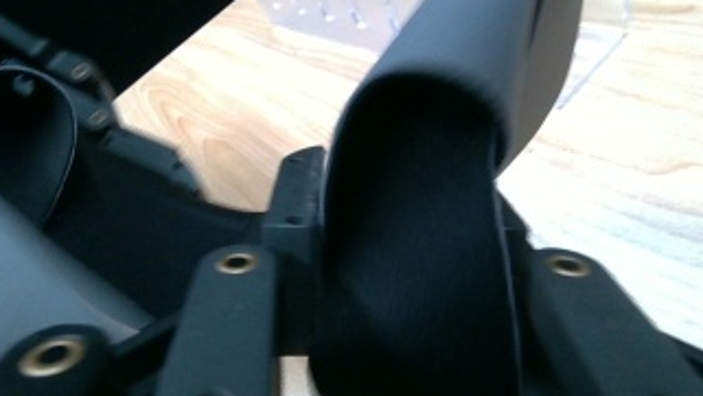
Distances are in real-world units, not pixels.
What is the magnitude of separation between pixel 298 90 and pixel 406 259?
300mm

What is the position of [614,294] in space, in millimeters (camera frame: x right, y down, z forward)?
(37, 14, 69)

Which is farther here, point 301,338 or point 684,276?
point 684,276

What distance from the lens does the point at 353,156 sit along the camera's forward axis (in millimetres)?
84

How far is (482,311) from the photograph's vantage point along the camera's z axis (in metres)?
0.074

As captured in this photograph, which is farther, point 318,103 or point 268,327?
point 318,103

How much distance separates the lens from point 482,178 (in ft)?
0.249

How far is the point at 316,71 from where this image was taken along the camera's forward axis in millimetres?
366

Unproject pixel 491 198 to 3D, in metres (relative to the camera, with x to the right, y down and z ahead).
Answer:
(0.022, 0.000, 0.075)

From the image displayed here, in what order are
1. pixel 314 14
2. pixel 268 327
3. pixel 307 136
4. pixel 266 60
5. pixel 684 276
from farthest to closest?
pixel 266 60
pixel 314 14
pixel 307 136
pixel 684 276
pixel 268 327

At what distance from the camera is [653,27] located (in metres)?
0.258

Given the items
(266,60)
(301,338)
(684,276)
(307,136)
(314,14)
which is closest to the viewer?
(301,338)

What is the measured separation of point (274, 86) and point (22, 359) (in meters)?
0.339

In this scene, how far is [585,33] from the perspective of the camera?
0.898 ft

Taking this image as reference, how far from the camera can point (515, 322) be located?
2.87 inches

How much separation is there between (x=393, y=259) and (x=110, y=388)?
4.4 cm

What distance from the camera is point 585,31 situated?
0.274 m

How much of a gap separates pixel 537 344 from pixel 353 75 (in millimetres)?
297

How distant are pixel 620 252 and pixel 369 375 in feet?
0.519

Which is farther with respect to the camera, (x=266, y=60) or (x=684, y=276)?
(x=266, y=60)

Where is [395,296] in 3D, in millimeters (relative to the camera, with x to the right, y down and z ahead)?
(7, 16, 78)

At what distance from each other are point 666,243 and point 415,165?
6.28 inches

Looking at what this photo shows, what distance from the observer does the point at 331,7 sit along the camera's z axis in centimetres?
33.8
